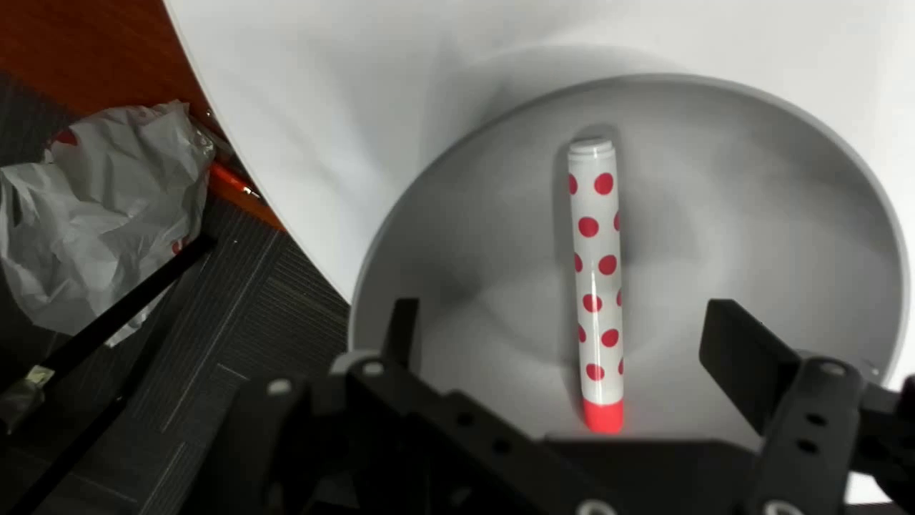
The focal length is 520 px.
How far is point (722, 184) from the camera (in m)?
0.20
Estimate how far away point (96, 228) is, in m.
0.73
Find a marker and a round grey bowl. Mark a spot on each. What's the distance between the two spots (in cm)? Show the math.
Marker: pixel (599, 285), depth ≈ 21.0 cm
Round grey bowl: pixel (465, 249), depth ≈ 21.0 cm
Gap in the image plane ≈ 5.6 cm
Depth gap = 21.0 − 21.0 = 0.0 cm
Straight-line distance = √(gap in the image plane² + depth gap²) = √(5.6² + 0.0²) = 5.6 cm
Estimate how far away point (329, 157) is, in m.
0.21
